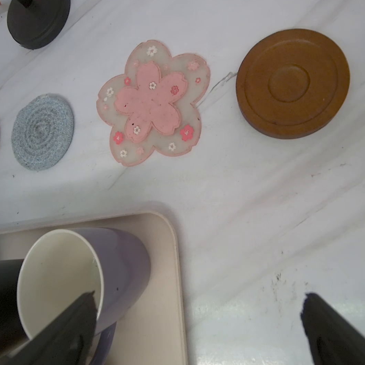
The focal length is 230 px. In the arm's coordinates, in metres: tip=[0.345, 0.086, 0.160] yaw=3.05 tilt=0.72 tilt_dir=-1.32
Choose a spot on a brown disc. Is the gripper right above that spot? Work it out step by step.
Brown disc: at (293, 83)
Going straight down, the gripper lands at: (236, 260)
Error right in the image ≈ 0.066 m
Error up in the image ≈ 0.166 m
Image right, in the arm's axes = (cos(yaw), sin(yaw)) = (cos(3.05), sin(3.05)) = (-0.996, 0.091)
Image up, in the arm's axes = (-sin(yaw), cos(yaw)) = (-0.091, -0.996)
Move = error right · image right + error up · image up = 0.066 · (-0.996, 0.091) + 0.166 · (-0.091, -0.996) = (-0.081, -0.159) m
New position = tip + move = (0.345, 0.086) + (-0.081, -0.159) = (0.264, -0.073) m
Distance to move = √((-0.081)² + (-0.159)²) = 0.178 m
Lined up (within 0.02 m)? 0.178 ≥ 0.02, so no
